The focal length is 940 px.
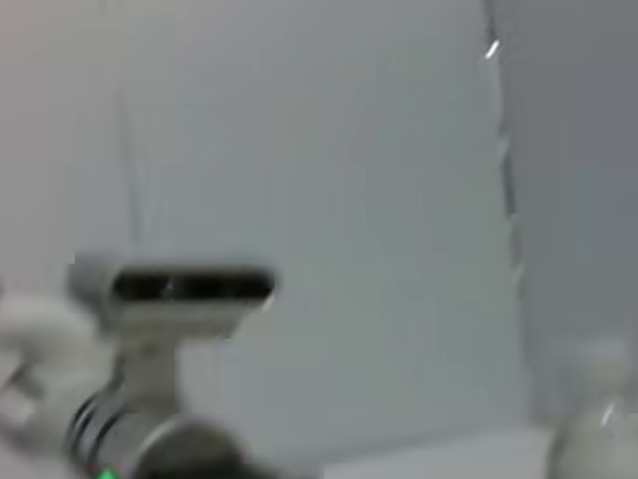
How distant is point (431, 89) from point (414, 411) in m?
0.334

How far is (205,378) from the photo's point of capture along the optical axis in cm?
89.7

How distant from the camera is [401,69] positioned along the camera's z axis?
0.962 m

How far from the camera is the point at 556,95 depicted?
2.935ft

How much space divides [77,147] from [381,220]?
301 mm

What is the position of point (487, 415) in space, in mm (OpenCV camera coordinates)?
(180, 189, 999)

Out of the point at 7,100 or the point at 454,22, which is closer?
the point at 7,100

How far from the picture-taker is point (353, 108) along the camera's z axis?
94.3 centimetres

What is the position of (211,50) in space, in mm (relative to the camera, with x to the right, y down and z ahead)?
(-100, -176, 893)

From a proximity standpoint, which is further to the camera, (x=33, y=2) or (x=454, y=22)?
(x=454, y=22)

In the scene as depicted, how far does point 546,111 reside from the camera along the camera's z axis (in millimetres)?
911

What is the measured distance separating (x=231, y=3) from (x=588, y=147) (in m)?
0.359

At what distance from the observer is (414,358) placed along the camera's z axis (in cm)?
97.1

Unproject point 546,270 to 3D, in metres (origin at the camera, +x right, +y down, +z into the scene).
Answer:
(0.230, 0.032, 0.943)

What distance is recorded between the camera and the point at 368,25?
0.948 meters

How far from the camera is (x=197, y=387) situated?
0.894m

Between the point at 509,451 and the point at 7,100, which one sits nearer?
the point at 7,100

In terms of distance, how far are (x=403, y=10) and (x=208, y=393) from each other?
1.409 feet

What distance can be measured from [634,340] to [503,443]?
0.751 ft

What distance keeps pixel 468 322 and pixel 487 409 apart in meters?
0.097

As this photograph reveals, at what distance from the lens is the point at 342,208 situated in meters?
0.941
